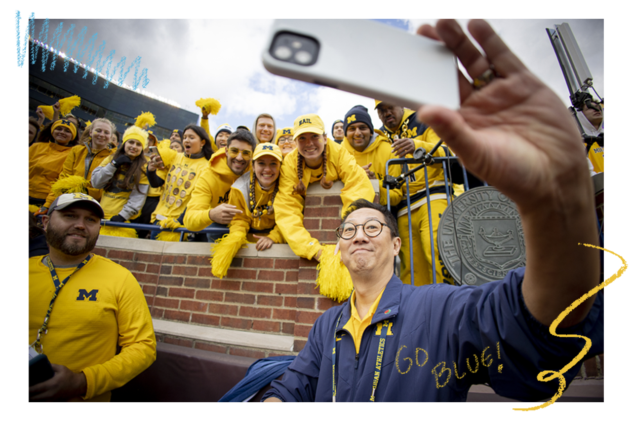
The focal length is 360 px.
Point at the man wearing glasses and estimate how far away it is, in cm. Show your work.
Pixel: (488, 313)
Opposite edges: (399, 398), (554, 95)
Size in pixels = √((554 − 399)² + (398 − 95)²) = 340 px
Actual size ≈ 57.7 cm
Distance = focal length × actual size ÷ size in pixels = 360 × 57.7 ÷ 340 = 61.1 cm
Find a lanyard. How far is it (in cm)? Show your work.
Pixel: (54, 297)
Opposite edges: (34, 348), (91, 253)
Size in pixels = √((91 − 34)² + (348 − 253)²) = 111 px
Actual size ≈ 34.3 cm
Distance = focal length × actual size ÷ size in pixels = 360 × 34.3 ÷ 111 = 111.2 cm
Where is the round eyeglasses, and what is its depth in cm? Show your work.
Pixel: (367, 227)
Opposite edges: (335, 232), (387, 225)
Size in pixels = √((387 − 335)² + (232 − 225)²) = 52 px
Actual size ≈ 15.7 cm
Distance = focal length × actual size ÷ size in pixels = 360 × 15.7 ÷ 52 = 108.7 cm
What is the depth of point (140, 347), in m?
1.238
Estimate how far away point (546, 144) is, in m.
0.504
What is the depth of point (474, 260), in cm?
115.3
